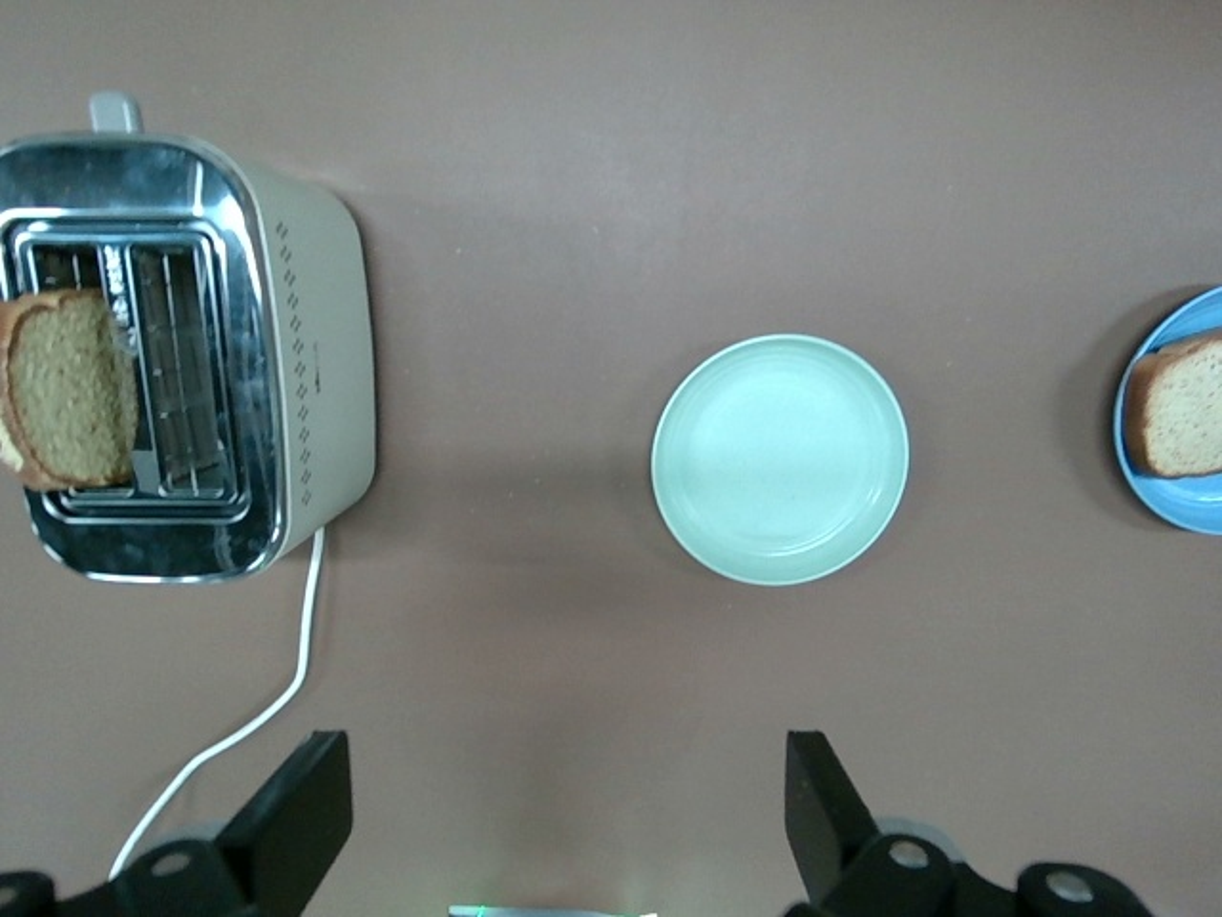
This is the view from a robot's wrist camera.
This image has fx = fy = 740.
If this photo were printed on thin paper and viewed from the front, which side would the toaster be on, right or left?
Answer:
Left.
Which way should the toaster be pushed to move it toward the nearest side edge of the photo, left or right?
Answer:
Left.
